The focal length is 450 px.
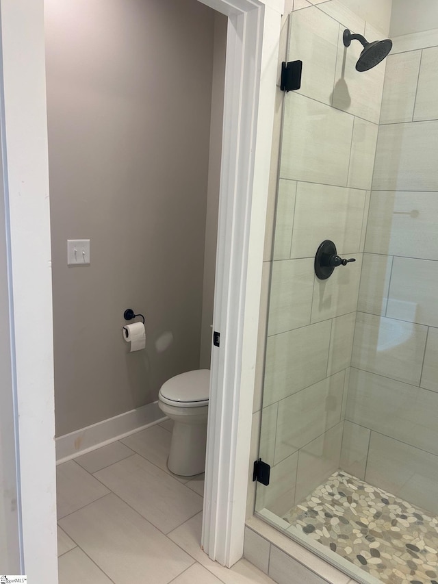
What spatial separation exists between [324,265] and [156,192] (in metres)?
1.18

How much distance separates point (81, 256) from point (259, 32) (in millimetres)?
1370

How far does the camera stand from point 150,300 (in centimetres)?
270

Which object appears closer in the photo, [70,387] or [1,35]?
[1,35]

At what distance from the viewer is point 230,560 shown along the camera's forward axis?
1.78 m

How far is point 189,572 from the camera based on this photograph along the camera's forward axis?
1.74 metres

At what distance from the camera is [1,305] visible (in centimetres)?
94

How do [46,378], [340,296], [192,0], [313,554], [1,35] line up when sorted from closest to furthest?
[1,35]
[46,378]
[313,554]
[340,296]
[192,0]

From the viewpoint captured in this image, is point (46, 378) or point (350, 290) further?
point (350, 290)

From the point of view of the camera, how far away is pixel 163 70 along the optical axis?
2.50 meters

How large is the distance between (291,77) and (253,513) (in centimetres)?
167

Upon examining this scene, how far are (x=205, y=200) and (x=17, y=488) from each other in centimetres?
218

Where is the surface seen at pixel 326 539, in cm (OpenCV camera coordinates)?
(43, 98, 177)

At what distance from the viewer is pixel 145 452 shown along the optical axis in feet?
8.30

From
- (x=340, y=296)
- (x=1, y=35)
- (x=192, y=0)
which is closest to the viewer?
(x=1, y=35)

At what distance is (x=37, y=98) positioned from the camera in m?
0.93

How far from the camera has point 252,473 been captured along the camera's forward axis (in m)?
1.80

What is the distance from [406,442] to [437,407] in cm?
24

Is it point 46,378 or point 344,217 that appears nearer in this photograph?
point 46,378

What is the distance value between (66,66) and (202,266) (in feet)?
4.60

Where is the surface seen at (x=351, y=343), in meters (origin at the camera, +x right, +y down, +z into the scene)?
(0.64, 0.25, 2.16)

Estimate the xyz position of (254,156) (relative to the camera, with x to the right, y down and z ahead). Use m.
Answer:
(0.12, -0.45, 1.47)

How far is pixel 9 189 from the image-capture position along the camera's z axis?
0.91m
